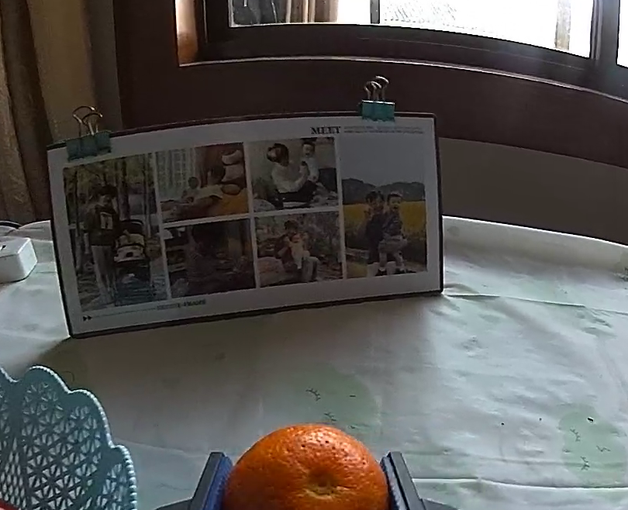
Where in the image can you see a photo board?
<248, 220>
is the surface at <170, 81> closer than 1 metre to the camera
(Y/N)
Y
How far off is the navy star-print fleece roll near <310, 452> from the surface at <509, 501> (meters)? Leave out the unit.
navy star-print fleece roll not visible
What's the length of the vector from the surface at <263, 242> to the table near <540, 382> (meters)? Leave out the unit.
0.215
